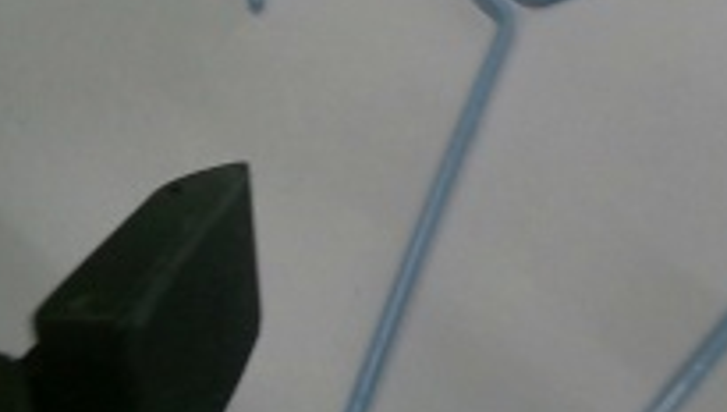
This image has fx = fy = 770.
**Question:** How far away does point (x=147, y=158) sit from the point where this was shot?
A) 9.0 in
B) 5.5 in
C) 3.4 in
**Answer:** A) 9.0 in

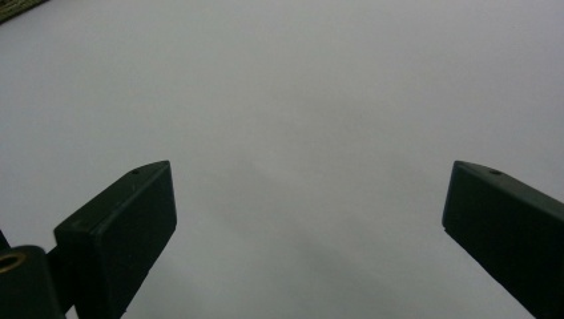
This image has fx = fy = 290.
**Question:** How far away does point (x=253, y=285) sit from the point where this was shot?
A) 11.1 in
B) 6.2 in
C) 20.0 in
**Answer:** B) 6.2 in

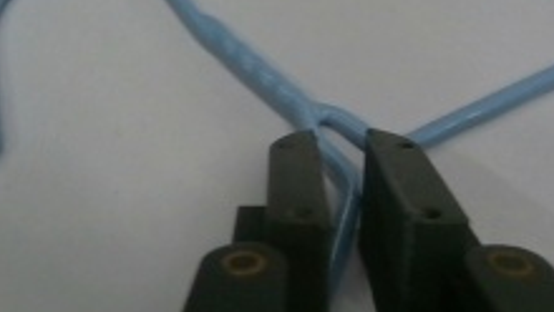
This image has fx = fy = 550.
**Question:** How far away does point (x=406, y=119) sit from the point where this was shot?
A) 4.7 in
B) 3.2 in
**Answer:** A) 4.7 in

